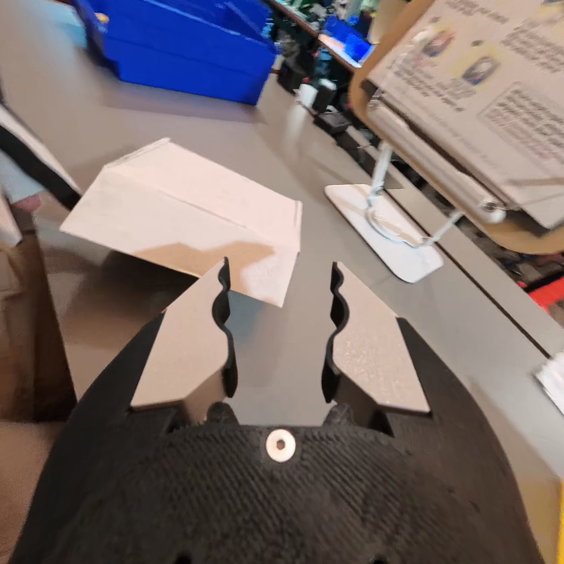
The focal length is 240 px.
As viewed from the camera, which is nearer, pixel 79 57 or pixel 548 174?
pixel 548 174

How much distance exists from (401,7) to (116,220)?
222.4 cm

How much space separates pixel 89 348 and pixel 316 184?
0.396 meters

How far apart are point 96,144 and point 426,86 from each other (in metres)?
0.392

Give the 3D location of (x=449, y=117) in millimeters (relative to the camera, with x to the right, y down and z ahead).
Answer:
(191, -187, 269)

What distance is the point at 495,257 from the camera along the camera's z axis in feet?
8.692

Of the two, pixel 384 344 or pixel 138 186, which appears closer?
pixel 384 344

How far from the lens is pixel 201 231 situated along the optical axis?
0.166m

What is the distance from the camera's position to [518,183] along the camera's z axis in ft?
0.793

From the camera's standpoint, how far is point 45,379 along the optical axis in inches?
9.59

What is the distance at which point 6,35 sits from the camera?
1.048 ft

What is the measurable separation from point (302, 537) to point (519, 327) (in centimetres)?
56.8

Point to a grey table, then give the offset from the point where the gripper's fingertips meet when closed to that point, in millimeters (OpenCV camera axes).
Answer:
(452, 335), offset (240, 89, 180)

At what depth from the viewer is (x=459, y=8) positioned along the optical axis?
26.6cm

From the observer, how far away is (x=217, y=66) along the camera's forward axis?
414mm

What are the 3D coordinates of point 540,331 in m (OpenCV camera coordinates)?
(0.483, 0.092, 0.443)

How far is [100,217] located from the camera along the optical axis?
15.0 centimetres

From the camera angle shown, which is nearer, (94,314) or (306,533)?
(306,533)
